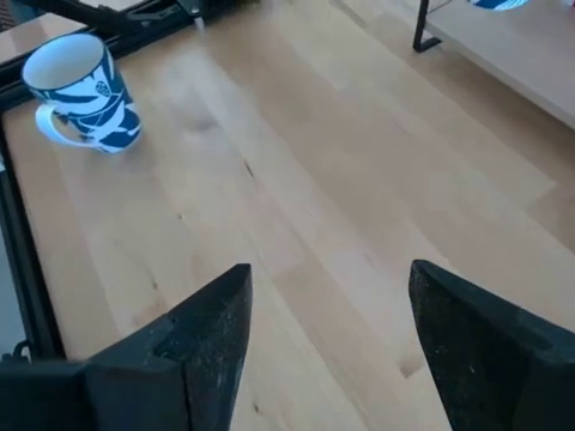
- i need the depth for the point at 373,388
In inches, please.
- 11.9 in
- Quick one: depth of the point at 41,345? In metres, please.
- 0.351 m
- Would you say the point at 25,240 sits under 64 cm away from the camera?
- yes
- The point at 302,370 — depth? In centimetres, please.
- 31.6 cm
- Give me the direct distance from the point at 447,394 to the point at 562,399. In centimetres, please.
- 3.4 cm
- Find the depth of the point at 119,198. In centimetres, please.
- 42.8 cm
